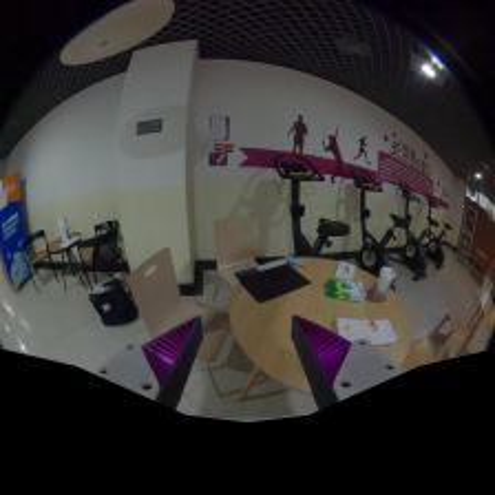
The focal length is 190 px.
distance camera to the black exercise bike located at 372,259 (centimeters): 221.3
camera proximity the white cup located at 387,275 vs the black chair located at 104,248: white cup
